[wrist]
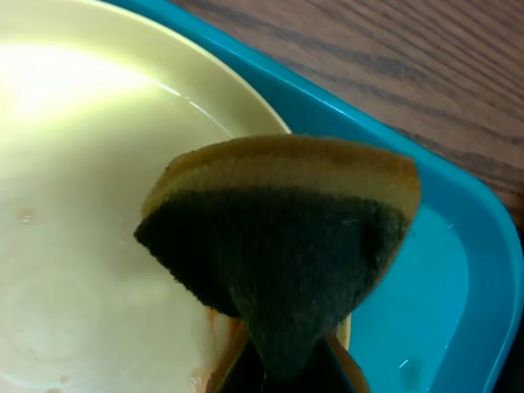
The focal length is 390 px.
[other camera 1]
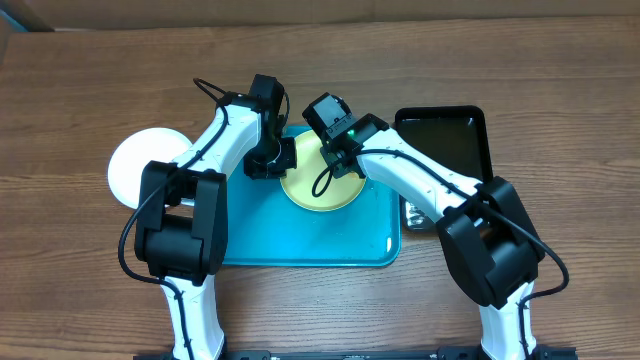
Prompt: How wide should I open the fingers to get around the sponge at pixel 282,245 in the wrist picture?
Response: Around 4.5 centimetres

